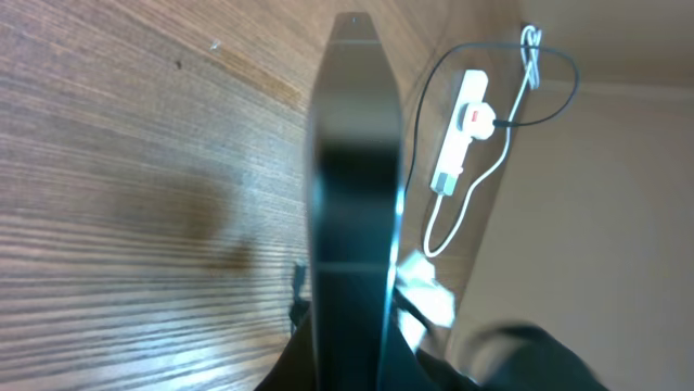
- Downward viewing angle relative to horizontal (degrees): 36°
